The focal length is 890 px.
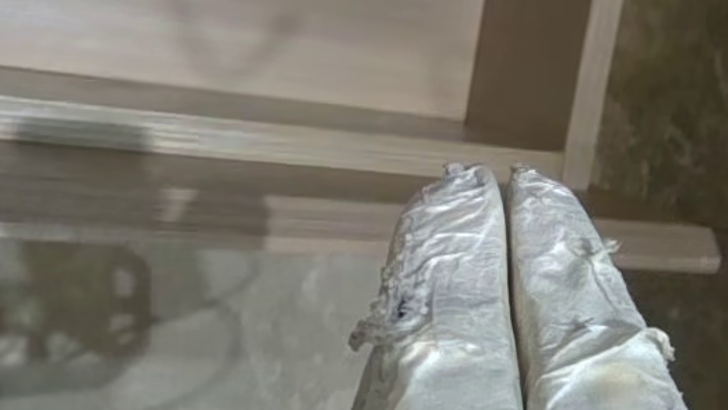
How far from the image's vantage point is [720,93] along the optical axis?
1.641 ft

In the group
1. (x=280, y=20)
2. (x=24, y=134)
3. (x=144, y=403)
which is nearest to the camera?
(x=24, y=134)

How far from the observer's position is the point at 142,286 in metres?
0.75

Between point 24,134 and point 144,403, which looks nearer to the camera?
point 24,134

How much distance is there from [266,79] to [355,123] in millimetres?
55

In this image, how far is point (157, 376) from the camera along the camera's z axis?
0.78 metres

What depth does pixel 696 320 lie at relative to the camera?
1.685ft

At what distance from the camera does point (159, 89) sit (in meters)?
0.47

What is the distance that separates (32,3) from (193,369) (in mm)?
414

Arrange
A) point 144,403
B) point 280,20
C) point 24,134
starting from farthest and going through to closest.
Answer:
point 144,403 > point 280,20 > point 24,134

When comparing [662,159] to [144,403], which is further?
[144,403]

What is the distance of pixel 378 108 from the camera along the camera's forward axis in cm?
52.5

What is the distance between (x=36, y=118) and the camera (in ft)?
1.19

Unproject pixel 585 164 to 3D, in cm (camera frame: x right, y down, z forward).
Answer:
(11.9, -2.1, 47.3)

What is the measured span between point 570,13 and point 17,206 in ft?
0.91

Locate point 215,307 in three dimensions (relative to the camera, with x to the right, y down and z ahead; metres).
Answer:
(-0.127, 0.089, 0.776)

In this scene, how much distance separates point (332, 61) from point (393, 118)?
47mm

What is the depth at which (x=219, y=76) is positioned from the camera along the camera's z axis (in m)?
0.49

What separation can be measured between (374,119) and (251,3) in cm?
9.0

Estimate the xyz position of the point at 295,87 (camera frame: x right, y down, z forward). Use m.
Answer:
(-0.038, -0.065, 0.506)

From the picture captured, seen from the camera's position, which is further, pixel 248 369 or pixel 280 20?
pixel 248 369

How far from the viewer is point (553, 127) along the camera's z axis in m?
0.46

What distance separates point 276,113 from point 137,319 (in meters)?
0.37
